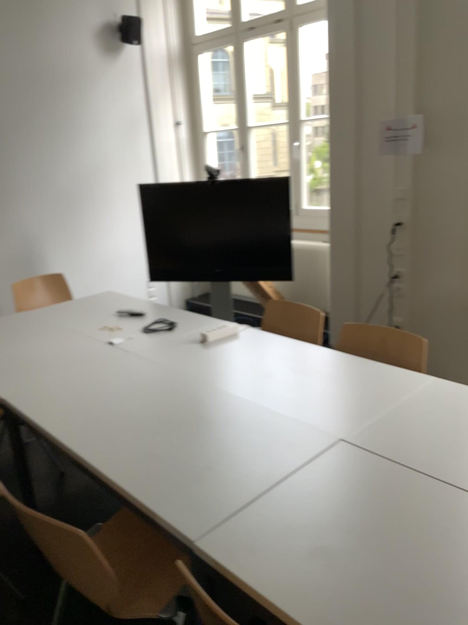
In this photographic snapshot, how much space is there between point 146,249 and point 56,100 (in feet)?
4.74

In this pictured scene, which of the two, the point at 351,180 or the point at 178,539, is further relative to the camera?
the point at 351,180

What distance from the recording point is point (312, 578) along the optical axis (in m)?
1.11

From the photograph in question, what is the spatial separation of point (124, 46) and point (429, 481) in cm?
466

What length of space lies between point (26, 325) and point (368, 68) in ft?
8.66

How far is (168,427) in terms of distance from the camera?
176cm

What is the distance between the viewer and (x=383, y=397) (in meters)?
1.87

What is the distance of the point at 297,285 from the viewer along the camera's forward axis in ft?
15.7

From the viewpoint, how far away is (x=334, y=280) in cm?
390

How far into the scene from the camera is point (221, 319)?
4105mm

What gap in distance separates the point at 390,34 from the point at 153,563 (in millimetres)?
3133

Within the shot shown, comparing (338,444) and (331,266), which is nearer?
(338,444)

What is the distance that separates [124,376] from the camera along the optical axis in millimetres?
2199

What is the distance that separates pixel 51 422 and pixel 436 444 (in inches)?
50.0

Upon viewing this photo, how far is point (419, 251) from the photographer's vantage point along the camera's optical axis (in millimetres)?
3418

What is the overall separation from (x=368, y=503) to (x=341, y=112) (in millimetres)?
2881

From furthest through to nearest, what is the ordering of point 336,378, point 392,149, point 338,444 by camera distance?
point 392,149 > point 336,378 > point 338,444

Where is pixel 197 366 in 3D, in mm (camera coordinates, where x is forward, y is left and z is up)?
(2256, 153, -260)

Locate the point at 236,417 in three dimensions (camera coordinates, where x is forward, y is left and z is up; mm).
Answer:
(1800, -12, -383)

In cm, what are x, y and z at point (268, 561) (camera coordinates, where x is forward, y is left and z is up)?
(116, -8, -56)

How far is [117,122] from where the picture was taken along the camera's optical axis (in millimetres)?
4859

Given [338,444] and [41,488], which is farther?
[41,488]

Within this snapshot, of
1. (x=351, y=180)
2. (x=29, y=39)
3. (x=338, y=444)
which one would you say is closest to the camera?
(x=338, y=444)
